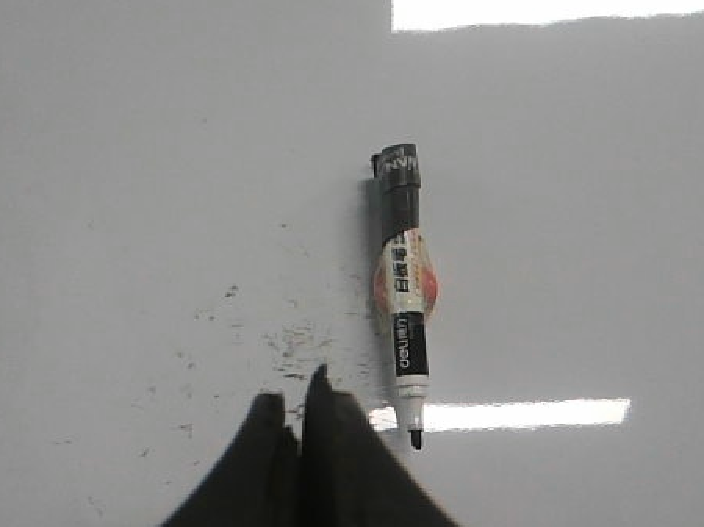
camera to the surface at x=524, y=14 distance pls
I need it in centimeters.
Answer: 40.3 centimetres
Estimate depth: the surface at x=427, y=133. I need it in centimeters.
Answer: 38.6 centimetres
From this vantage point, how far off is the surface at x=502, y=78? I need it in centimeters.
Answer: 39.4 centimetres
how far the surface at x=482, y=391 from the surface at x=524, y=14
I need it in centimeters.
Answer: 19.3 centimetres
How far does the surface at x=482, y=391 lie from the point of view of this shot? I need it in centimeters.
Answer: 35.5 centimetres
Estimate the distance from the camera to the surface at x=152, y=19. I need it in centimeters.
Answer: 39.5 centimetres
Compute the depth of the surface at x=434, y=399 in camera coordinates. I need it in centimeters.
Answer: 35.4 centimetres
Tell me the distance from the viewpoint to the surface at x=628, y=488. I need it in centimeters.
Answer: 34.7 centimetres
